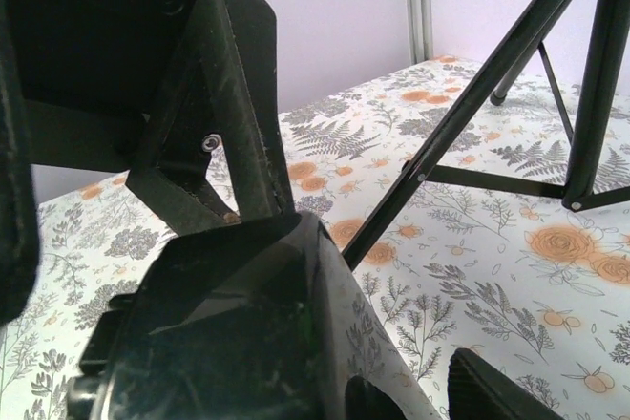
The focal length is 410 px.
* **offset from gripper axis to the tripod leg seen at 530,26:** right by 10.5 centimeters, up by 7.7 centimeters
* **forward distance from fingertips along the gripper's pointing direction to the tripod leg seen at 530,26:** 17.2 centimeters
